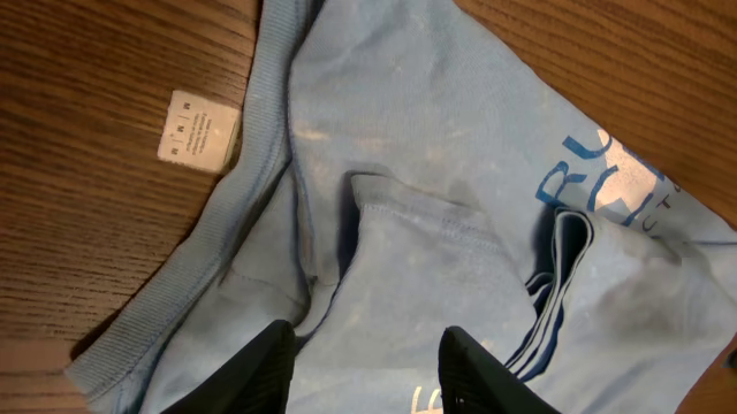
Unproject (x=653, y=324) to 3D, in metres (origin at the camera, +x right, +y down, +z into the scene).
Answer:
(0.215, 0.089, 0.281)

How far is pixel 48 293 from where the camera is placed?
0.457 ft

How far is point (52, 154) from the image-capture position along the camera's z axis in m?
0.127

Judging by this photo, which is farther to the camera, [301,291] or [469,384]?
[301,291]

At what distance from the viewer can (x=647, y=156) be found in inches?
9.72

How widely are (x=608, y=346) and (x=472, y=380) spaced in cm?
25.8

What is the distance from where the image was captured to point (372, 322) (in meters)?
0.163

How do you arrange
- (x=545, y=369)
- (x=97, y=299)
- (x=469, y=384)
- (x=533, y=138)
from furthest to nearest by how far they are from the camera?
(x=545, y=369) > (x=533, y=138) > (x=97, y=299) > (x=469, y=384)

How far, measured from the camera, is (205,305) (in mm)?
157

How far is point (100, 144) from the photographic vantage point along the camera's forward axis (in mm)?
131

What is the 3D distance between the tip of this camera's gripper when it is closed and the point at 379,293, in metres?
0.064

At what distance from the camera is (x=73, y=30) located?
11.9 centimetres

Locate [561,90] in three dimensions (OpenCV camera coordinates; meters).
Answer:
(0.104, -0.064, 0.202)

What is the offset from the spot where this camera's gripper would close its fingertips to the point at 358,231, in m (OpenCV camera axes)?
(-0.004, -0.024, 0.055)

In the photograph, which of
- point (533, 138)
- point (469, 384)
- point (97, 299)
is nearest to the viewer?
point (469, 384)

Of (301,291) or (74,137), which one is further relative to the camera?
(301,291)

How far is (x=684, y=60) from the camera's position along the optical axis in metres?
0.232

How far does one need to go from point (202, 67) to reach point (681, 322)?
37.5 cm

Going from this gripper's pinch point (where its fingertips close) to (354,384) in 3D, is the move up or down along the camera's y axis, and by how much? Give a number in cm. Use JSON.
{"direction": "down", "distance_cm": 6.4}

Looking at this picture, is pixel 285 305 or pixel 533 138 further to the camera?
pixel 533 138

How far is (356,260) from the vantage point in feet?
0.493

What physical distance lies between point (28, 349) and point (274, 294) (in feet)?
0.306

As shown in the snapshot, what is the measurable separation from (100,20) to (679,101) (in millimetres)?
315

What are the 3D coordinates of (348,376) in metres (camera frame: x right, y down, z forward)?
(-0.012, 0.090, 0.199)

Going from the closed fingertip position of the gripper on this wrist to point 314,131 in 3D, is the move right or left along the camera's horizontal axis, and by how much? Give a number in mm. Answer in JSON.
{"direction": "left", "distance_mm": 21}

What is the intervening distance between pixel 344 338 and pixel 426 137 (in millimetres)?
97

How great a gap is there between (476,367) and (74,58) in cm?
15.0
